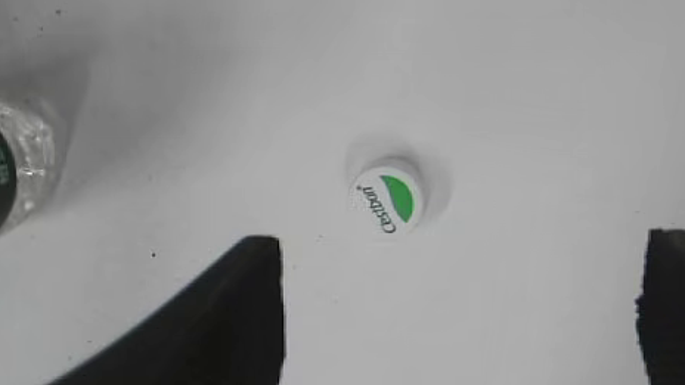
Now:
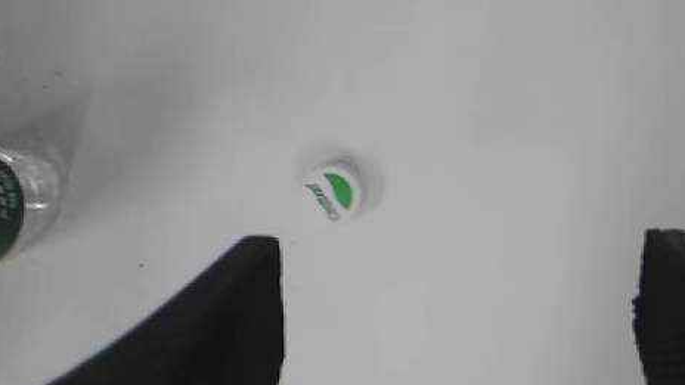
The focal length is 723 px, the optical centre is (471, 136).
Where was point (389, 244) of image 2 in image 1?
[448, 264]
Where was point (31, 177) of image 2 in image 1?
[22, 138]
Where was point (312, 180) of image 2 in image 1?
[366, 182]
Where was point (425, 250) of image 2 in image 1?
[492, 276]
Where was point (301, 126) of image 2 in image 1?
[357, 113]
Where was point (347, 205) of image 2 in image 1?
[406, 216]
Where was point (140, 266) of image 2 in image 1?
[151, 255]
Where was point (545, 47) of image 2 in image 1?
[671, 53]
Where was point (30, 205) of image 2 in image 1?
[23, 171]
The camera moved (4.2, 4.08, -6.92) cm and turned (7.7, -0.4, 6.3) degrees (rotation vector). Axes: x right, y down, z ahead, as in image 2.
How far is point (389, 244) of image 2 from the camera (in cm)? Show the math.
Match in image 1: (448, 264)
Lens distortion: small
With the camera's turn undone = (448, 264) rotated by (-7.7, 0.4, -6.3) degrees = (472, 369)
Parallax in y = 369 − 244 = 125 px
Pixels from centre = 369 − 136 = 233 px
Depth = (focal length × move down − pixels from centre × move ahead) ÷ parallax = (723 × 4.08 − 233 × (-6.92)) ÷ 125 = (2949.84 − (-1612.36)) ÷ 125 = 4562.2 ÷ 125 = 36.5 cm
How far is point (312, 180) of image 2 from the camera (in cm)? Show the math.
Match in image 1: (366, 182)
Lens distortion: small
With the camera's turn undone = (366, 182) rotated by (-7.7, 0.4, -6.3) degrees = (380, 292)
Parallax in y = 292 − 180 = 112 px
Pixels from centre = 292 − 136 = 156 px
Depth = (focal length × move down − pixels from centre × move ahead) ÷ parallax = (723 × 4.08 − 156 × (-6.92)) ÷ 112 = (2949.84 − (-1079.52)) ÷ 112 = 4029.36 ÷ 112 = 36.0 cm
